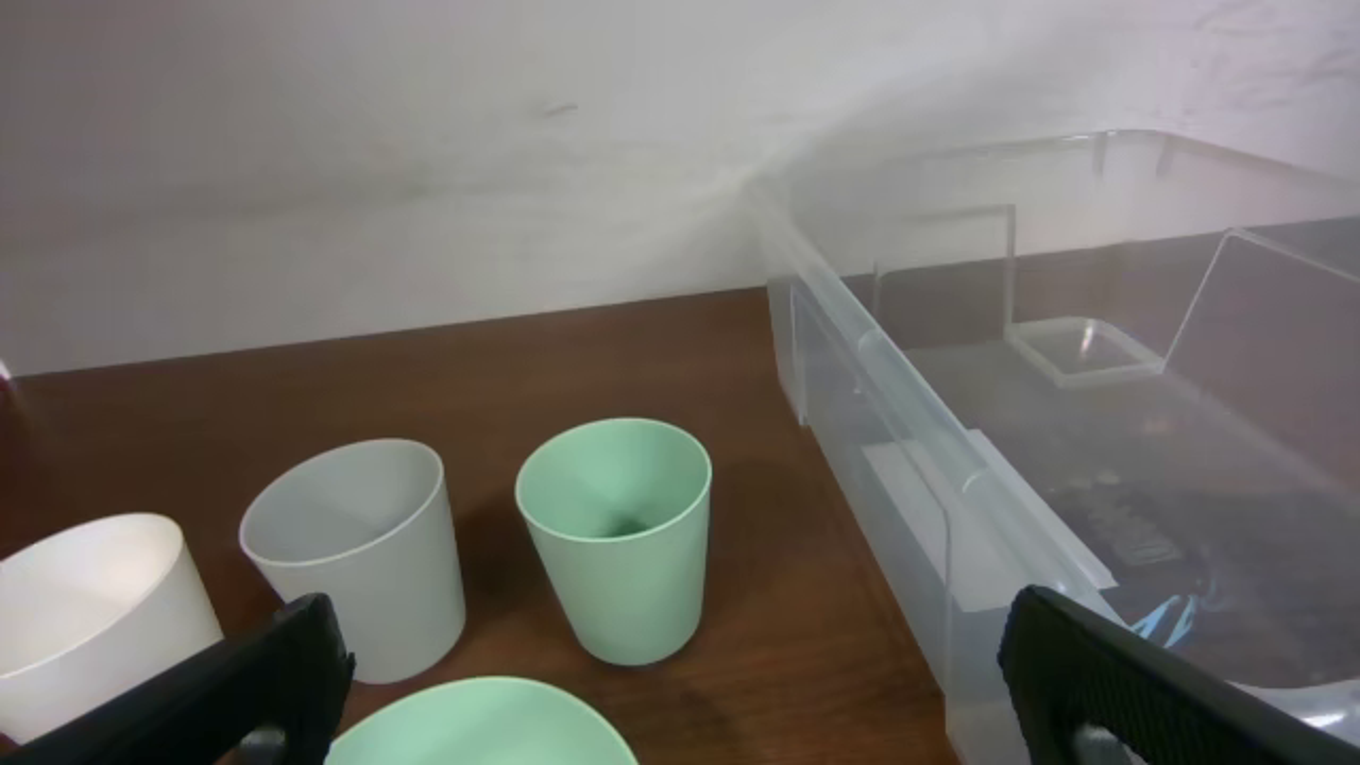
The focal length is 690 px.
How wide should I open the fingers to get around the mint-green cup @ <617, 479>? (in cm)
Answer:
6.5
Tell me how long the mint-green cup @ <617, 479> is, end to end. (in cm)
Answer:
10.1
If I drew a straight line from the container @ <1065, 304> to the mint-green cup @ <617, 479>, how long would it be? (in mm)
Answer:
347
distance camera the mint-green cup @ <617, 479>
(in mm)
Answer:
315
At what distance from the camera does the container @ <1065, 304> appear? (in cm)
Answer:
47.2
